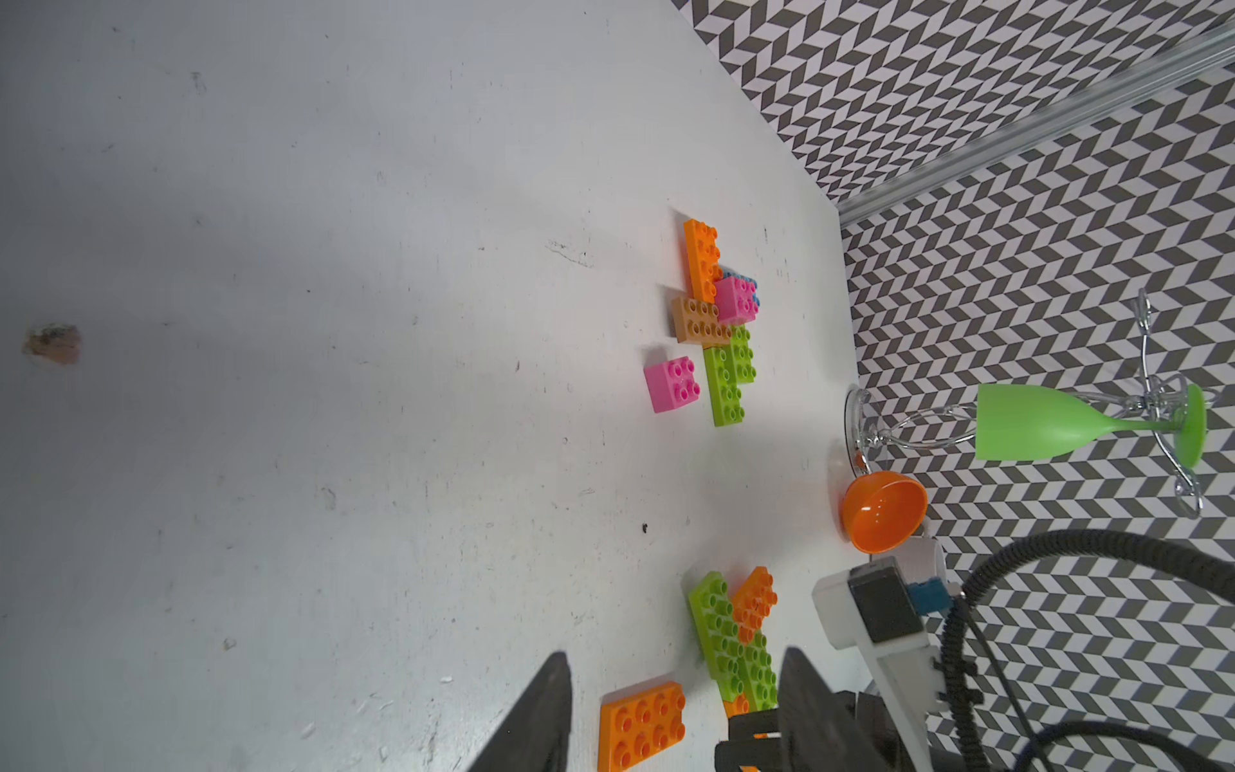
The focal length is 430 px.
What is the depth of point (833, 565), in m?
0.533
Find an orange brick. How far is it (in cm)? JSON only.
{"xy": [640, 722], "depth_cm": 25.5}
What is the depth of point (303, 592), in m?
0.156
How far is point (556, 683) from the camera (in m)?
0.082
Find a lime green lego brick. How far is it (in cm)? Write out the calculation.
Pixel: (709, 596)
Endpoints: (704, 578), (735, 698)
Size in pixels = √((735 − 704)² + (698 − 578)²) = 124 px
Physical size ≈ 8.9 cm
Depth = focal length × physical size / size in pixels = 430 × 8.9 / 124 = 30.9 cm
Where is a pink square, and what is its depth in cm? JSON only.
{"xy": [675, 390], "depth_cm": 30.6}
